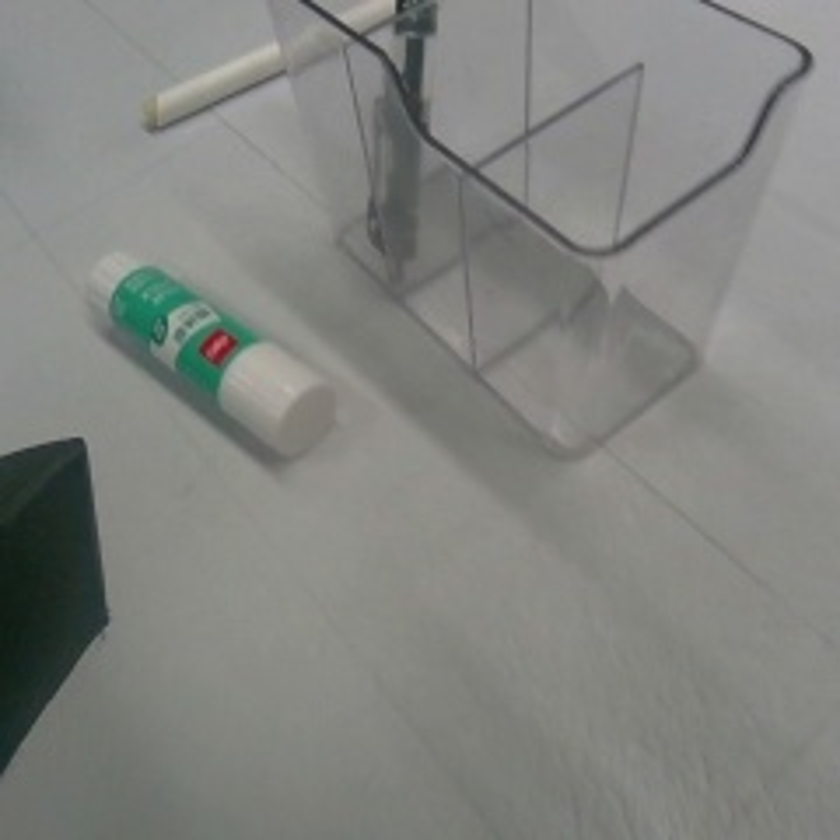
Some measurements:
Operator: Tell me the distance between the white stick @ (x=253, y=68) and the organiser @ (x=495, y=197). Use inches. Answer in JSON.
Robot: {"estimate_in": 8.6}
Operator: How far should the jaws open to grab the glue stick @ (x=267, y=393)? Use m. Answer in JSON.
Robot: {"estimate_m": 0.024}
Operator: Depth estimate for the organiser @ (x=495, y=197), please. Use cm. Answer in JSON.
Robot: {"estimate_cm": 16.2}
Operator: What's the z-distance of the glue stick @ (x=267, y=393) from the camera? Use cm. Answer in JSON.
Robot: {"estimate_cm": 22.0}
